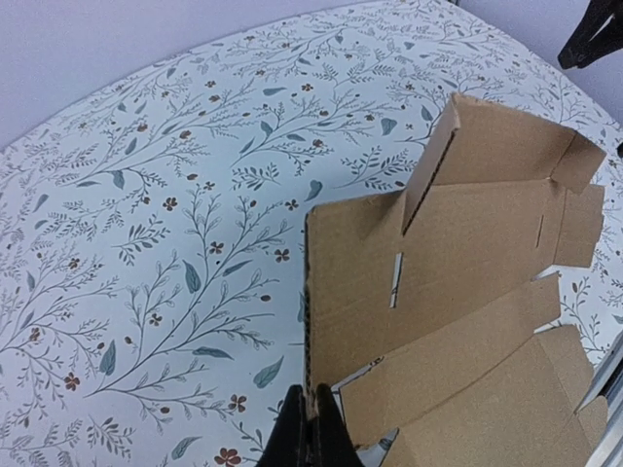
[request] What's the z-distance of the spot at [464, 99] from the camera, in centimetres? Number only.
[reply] 12
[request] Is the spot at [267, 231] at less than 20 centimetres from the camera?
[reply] no
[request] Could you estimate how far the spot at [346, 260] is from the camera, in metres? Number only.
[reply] 0.13
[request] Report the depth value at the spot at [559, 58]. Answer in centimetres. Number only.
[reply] 15
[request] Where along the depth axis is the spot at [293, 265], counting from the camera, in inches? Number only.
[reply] 11
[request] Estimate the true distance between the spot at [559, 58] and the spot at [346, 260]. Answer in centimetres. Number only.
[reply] 18
